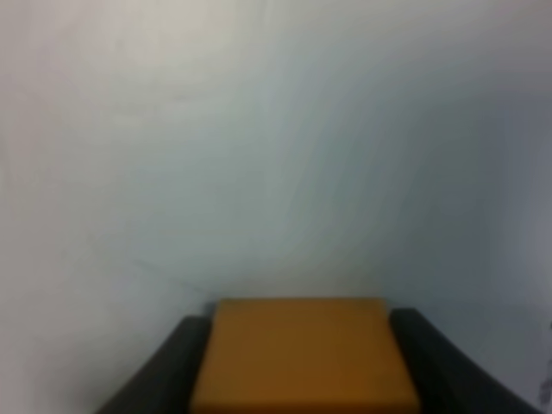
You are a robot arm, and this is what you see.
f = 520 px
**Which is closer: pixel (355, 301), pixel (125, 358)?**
pixel (125, 358)

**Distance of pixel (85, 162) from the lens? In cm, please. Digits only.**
12.2

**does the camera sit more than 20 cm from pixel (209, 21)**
no

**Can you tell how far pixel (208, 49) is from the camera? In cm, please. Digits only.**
11.5

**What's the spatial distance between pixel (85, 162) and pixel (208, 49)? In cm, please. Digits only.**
3.8

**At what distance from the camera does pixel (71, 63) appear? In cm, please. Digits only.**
11.6

